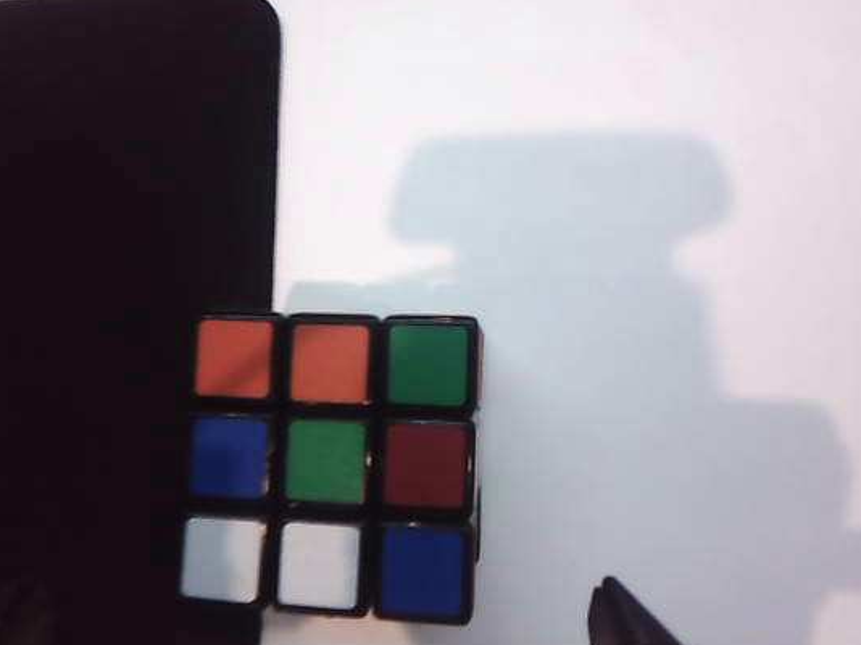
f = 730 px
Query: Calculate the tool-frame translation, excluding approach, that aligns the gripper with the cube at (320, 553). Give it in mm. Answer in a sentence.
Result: The in-plane displacement from the gripper axis to the cube at (320, 553) amounts to 5 millimetres to the left and 30 millimetres down.
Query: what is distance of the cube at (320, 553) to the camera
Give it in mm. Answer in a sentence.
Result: The cube at (320, 553) is at a depth of 141 millimetres.
